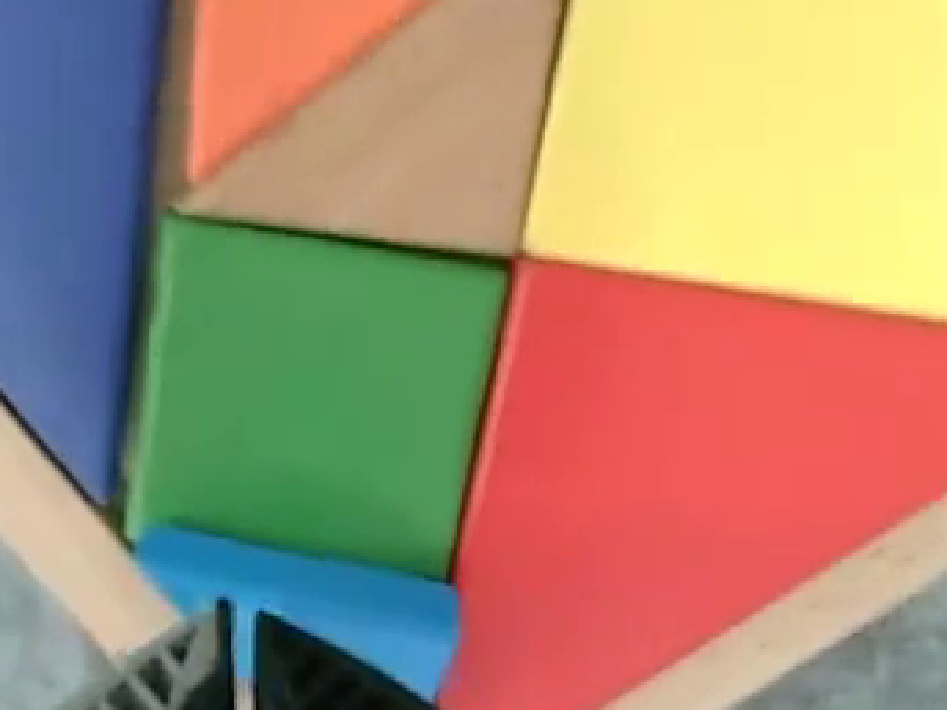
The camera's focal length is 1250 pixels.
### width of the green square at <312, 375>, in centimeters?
I'd put it at 3.6 cm.

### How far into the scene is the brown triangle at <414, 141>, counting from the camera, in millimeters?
Maybe 123 mm.

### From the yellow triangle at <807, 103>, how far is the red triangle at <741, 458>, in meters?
0.036 m or so.

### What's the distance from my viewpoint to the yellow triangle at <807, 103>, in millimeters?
About 121 mm.

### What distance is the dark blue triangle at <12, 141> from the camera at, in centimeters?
I'd say 12.3 cm.

